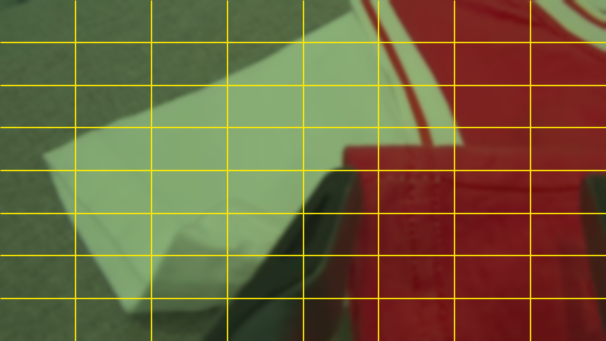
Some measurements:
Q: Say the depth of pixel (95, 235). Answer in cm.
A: Around 17.2 cm.
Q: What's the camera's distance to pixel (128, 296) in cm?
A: It's about 15.8 cm away.
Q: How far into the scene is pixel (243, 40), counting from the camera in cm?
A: I'd estimate 22.5 cm.
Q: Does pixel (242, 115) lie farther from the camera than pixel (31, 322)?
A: Yes
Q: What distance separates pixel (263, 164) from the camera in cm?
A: It's about 17.8 cm away.
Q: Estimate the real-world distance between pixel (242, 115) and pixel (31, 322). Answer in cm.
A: They're about 8.1 cm apart.
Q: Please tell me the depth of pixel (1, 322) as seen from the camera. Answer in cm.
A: About 16.1 cm from the camera.
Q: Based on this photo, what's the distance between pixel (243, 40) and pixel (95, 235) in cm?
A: Approximately 9.3 cm.
